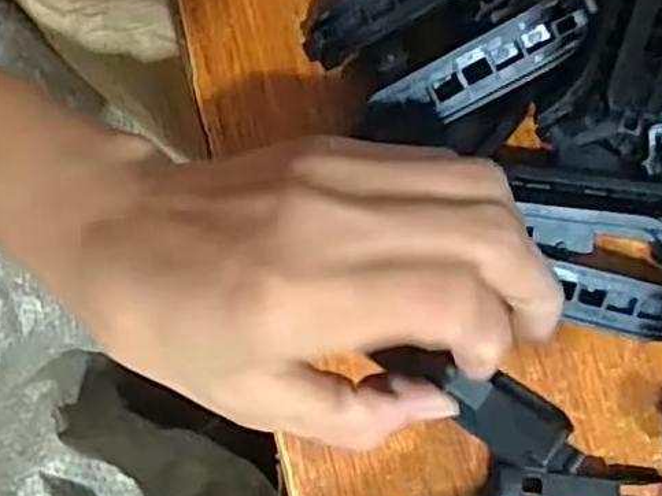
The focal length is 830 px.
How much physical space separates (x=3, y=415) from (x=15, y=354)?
3.2 centimetres

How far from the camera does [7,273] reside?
36.2 centimetres

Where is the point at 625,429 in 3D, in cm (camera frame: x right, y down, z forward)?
(9.3, 5.7, 26.8)

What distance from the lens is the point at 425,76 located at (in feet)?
0.798

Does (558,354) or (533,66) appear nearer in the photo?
(533,66)

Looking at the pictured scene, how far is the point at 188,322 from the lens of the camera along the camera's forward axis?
0.646 ft

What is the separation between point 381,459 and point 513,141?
4.43 inches

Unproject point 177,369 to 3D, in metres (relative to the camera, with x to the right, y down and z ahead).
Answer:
(-0.038, 0.030, 0.207)

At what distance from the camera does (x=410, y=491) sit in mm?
259

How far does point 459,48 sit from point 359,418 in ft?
0.356

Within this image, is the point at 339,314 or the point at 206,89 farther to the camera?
the point at 206,89

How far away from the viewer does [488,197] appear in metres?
0.193

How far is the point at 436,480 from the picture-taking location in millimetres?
260

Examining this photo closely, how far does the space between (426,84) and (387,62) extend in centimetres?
1.7

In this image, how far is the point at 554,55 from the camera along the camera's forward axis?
0.791 ft

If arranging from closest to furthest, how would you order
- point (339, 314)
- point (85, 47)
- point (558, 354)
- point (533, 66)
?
point (339, 314)
point (533, 66)
point (558, 354)
point (85, 47)

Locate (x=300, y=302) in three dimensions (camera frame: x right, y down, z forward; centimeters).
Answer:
(-0.6, 1.1, 17.7)

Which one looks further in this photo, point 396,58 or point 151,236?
point 396,58

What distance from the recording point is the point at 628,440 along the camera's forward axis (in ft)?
0.878

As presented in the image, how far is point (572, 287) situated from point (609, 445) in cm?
5.2

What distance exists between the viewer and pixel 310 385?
0.208m

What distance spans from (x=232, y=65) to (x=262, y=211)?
103 millimetres

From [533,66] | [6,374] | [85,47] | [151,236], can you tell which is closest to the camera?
[151,236]
